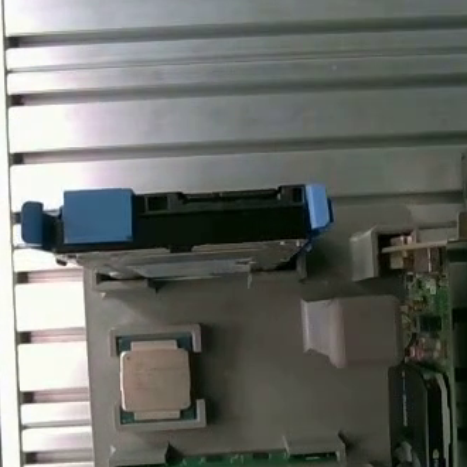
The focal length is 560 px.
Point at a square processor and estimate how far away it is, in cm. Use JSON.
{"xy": [157, 378], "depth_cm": 34.8}
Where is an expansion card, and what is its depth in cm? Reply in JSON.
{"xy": [422, 437], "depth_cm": 29.5}
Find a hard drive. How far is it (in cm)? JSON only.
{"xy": [194, 222], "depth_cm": 21.6}
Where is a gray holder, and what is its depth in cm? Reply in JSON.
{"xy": [256, 375], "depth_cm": 36.2}
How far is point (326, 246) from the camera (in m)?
0.37
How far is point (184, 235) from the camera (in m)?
0.22
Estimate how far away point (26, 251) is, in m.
0.37
